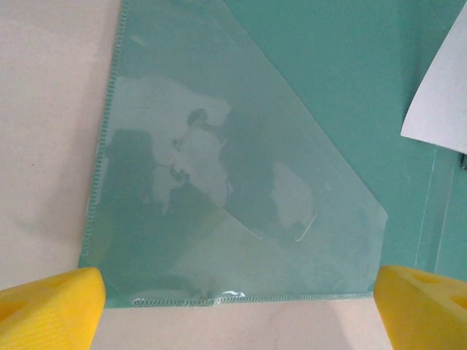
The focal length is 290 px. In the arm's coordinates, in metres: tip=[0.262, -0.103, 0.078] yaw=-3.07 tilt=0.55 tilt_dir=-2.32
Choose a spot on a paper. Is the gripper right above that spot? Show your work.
Paper: pixel (436, 114)
Going straight down, the gripper lands at: (188, 232)
Gap right in the picture ≈ 0.191 m
Gap up in the picture ≈ 0.068 m
Picture right, in the arm's axes = (cos(yaw), sin(yaw)) = (cos(-3.07), sin(-3.07)) = (-0.997, -0.072)
Picture up, in the arm's axes = (-sin(yaw), cos(yaw)) = (0.072, -0.997)
Move = gap right * picture right + gap up * picture up = 0.191 * (-0.997, -0.072) + 0.068 * (0.072, -0.997) = (-0.186, -0.082) m
Goal = tip + move = (0.262, -0.103) + (-0.186, -0.082) = (0.076, -0.185) m
Distance to move = sqrt((-0.186)^2 + (-0.082)^2) = 0.203 m
Lined up (within 0.02 m)? 0.203 >= 0.02, so no
